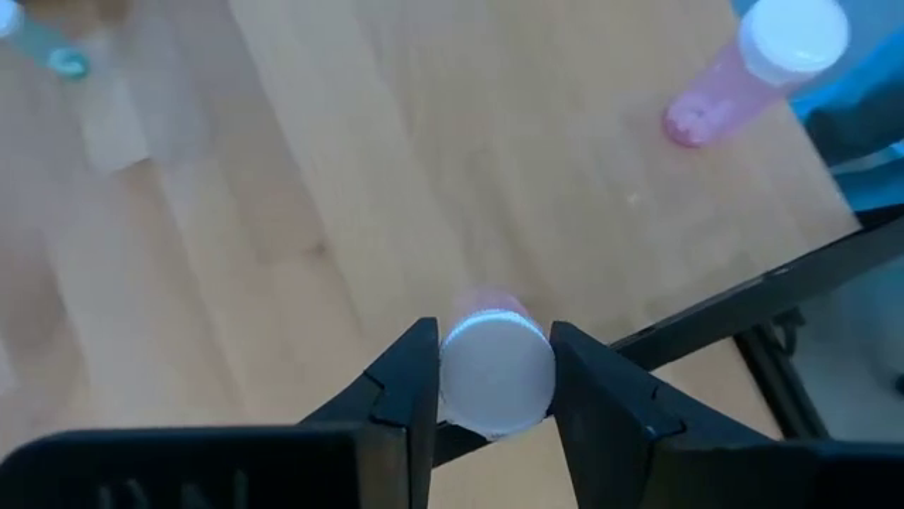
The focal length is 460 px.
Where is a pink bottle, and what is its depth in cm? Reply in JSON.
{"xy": [788, 43], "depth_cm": 12.6}
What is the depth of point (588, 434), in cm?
7.7
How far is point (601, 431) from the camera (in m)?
0.072
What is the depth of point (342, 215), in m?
0.185
